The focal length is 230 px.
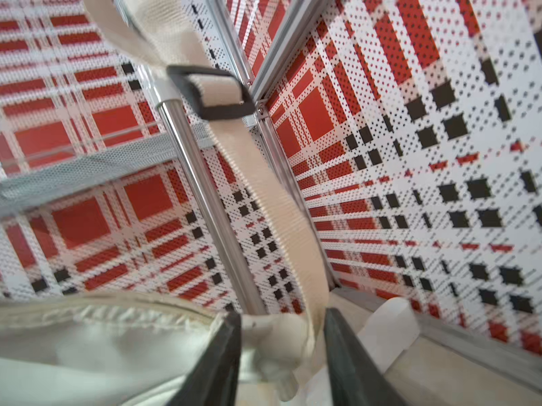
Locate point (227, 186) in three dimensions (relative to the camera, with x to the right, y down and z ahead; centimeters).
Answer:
(-10.0, -3.6, 53.4)

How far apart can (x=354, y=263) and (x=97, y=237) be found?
1.671 ft

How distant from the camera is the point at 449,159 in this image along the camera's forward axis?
25.1 centimetres

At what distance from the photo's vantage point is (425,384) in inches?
9.70

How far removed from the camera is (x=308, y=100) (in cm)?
40.5

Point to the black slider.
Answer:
(214, 94)

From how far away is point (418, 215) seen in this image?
31.5cm

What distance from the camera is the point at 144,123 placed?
1.584 feet

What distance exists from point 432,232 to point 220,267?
407mm

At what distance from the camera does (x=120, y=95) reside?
472 mm

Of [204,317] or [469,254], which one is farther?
[469,254]

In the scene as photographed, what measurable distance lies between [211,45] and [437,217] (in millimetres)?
570

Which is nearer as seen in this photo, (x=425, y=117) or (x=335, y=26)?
(x=425, y=117)

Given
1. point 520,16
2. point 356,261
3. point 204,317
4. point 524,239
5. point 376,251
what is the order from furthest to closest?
point 356,261
point 376,251
point 524,239
point 520,16
point 204,317

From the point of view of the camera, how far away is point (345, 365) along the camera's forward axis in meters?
0.07

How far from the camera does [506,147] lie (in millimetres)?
206

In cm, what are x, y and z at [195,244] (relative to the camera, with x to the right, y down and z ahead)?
(-16.1, 8.3, 50.0)

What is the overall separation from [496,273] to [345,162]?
0.24 metres
